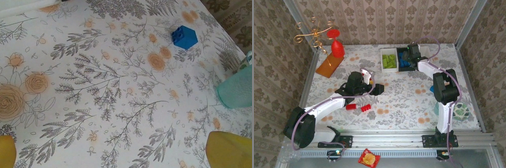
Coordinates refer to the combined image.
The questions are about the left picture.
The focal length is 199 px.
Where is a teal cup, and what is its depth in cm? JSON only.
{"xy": [247, 83], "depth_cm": 35.4}
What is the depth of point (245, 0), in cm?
56.3
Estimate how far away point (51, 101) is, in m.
0.244
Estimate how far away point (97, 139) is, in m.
0.249
